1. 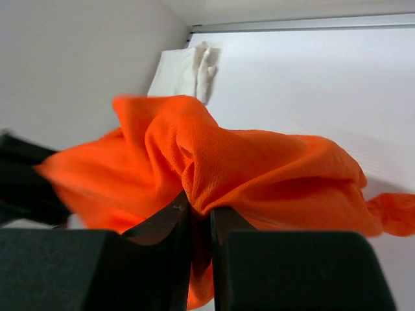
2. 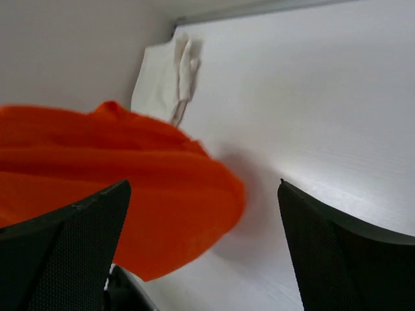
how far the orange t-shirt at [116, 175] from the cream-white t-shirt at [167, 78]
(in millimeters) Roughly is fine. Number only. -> 444
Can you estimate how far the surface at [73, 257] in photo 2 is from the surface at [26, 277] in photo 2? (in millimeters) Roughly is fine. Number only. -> 23
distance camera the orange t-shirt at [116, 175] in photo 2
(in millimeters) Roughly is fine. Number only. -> 294
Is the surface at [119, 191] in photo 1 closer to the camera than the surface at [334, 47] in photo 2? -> yes
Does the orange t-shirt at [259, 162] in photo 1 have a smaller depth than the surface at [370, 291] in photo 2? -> no
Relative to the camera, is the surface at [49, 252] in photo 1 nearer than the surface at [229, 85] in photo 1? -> yes
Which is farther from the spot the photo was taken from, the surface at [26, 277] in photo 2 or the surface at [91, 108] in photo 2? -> surface at [91, 108] in photo 2
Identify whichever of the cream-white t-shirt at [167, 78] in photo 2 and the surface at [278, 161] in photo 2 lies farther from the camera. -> cream-white t-shirt at [167, 78] in photo 2
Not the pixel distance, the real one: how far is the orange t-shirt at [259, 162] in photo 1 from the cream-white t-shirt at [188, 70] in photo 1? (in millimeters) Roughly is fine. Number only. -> 641
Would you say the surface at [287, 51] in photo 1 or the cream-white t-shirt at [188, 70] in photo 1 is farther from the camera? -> cream-white t-shirt at [188, 70] in photo 1
